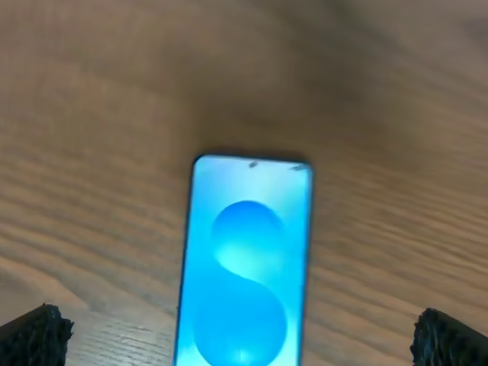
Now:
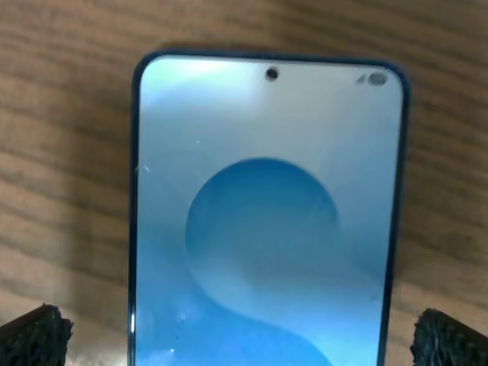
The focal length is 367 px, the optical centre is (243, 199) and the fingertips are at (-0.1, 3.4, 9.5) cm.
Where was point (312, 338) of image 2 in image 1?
[268, 288]
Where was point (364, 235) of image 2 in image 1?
[293, 237]
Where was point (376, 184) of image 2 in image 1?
[297, 212]
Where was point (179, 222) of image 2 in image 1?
[208, 230]
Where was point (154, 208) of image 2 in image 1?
[197, 224]
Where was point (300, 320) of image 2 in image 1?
[263, 276]
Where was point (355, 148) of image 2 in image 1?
[288, 197]
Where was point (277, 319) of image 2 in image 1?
[251, 276]
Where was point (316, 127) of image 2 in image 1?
[271, 188]
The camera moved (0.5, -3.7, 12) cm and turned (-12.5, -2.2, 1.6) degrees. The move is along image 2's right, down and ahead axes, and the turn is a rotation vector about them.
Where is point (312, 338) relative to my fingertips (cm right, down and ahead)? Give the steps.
Same point in image 1: (268, 288)
Lens distortion: small
With the camera's turn undone = (268, 288) rotated by (12.5, 2.2, -1.6) degrees = (283, 206)
Disparity in y = 206 - 338 = -132 px
Pixels from centre = 206 - 199 = 7 px
Depth = (focal length × move down - pixels from centre × move ahead) / disparity = (367 × (-3.7) - 7 × 12) / (-132) = (-1357.9 - 84) / (-132) = -1441.9 / (-132) = 10.9 cm
Right of the camera = (x - centre x) × depth / focal length = (312 - 243) × 10.9 / 367 = 2.0 cm
Down from the camera = (y - centre y) × depth / focal length = (338 - 199) × 10.9 / 367 = 4.1 cm
From the fingertips = (right, down, depth) - fingertips = (2.0, 4.1, 10.9) - (-0.1, 3.4, 9.5) = (2.1, 0.7, 1.4) cm
Between the fingers? maybe
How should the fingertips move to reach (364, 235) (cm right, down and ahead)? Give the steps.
Same point in image 1: (293, 237)
Lens distortion: small
With the camera's turn undone = (293, 237) rotated by (12.5, 2.2, -1.6) degrees = (308, 155)
Disparity in y = 155 - 235 = -80 px
Pixels from centre = 155 - 199 = -44 px
Depth = (focal length × move down - pixels from centre × move ahead) / disparity = (367 × (-3.7) - (-44) × 12) / (-80) = (-1357.9 - (-528)) / (-80) = -829.9 / (-80) = 10.4 cm
Right of the camera = (x - centre x) × depth / focal length = (364 - 243) × 10.4 / 367 = 3.4 cm
Down from the camera = (y - centre y) × depth / focal length = (235 - 199) × 10.4 / 367 = 1.0 cm
From the fingertips = (right, down, depth) - fingertips = (3.4, 1.0, 10.4) - (-0.1, 3.4, 9.5) = (3.5, -2.4, 0.9) cm
Between the fingers? no
